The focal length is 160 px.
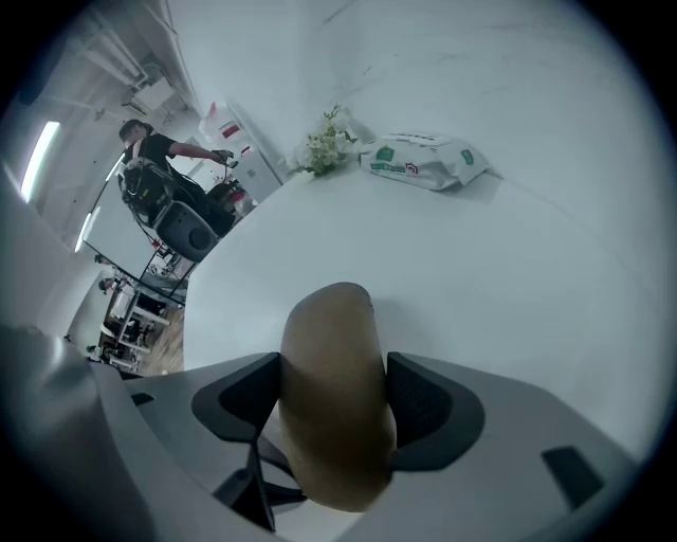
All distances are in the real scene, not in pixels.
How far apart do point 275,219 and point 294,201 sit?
0.058 meters

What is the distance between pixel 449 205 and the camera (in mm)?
166

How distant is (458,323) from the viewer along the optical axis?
10.6 cm

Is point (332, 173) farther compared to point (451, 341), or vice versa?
point (332, 173)

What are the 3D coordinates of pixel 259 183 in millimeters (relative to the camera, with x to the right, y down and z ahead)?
(-676, -780, 1221)

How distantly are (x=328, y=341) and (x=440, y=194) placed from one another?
226 mm

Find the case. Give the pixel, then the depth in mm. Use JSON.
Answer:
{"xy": [333, 369], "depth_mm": 85}

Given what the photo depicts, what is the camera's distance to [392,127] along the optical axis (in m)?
0.242

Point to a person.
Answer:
[149, 149]

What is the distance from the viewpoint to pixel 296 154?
0.969 feet

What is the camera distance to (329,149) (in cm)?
28.4

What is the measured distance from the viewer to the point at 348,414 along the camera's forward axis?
72mm

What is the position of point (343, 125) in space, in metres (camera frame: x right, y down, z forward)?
(0.016, -0.344, 0.295)

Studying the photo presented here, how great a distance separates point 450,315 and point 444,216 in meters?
0.118

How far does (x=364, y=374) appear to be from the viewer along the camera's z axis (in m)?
0.086

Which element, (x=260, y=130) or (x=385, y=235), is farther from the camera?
(x=260, y=130)

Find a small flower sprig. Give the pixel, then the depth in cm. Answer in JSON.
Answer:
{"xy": [327, 140], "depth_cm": 27.3}

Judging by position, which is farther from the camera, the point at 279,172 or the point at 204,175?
the point at 204,175

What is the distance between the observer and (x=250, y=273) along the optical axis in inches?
9.80

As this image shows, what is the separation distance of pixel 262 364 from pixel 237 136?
1571mm
